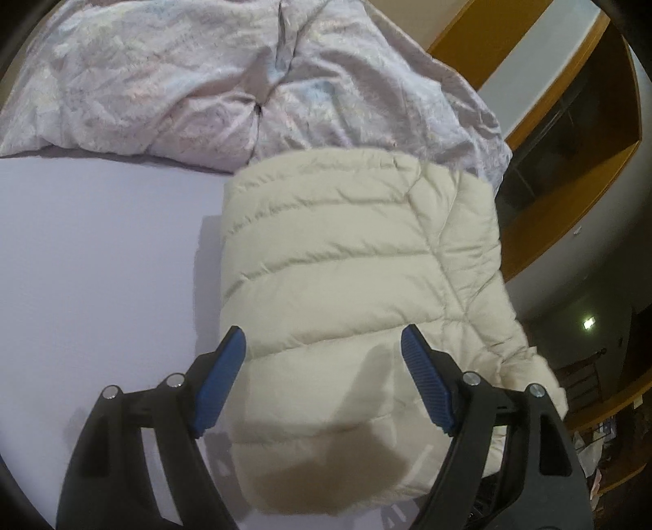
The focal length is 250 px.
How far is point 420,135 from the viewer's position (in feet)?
1.14

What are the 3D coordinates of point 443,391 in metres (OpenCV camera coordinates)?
(0.039, 0.042, 0.068)

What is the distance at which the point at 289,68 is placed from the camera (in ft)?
0.95

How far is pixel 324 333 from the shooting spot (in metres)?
0.12

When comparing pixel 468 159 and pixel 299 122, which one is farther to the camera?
pixel 468 159

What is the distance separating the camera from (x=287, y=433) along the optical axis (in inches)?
3.91

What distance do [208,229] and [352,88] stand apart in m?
0.29

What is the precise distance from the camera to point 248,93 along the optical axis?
0.30 metres

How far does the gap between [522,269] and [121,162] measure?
1703 millimetres

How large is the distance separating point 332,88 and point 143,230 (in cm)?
31.1

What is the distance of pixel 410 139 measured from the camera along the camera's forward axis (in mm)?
353

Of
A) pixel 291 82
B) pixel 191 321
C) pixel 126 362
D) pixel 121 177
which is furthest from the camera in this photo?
pixel 291 82

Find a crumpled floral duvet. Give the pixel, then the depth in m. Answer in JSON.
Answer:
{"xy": [183, 82], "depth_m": 0.221}

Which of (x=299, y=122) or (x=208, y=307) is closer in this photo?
(x=208, y=307)

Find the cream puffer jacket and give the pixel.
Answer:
(346, 253)

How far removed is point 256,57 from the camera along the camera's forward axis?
0.25 meters

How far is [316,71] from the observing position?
0.29 meters

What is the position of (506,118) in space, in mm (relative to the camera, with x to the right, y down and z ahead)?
(501, -404, 464)

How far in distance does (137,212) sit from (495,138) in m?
0.67
